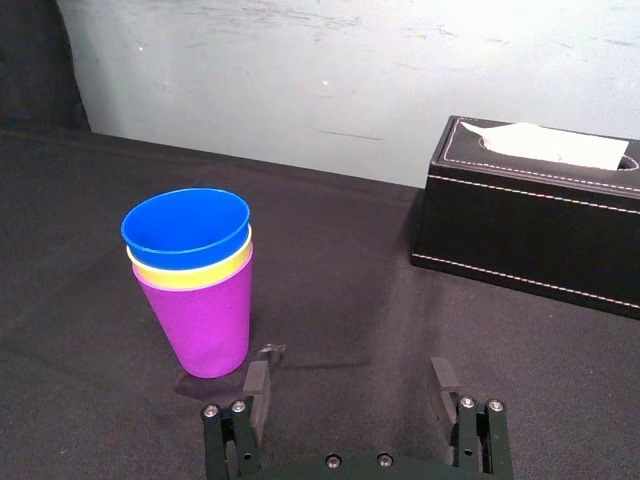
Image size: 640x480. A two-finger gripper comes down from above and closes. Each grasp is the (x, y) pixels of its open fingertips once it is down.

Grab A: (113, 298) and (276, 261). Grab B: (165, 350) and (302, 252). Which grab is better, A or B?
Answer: A

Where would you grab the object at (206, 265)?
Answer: [[112, 279], [270, 246]]

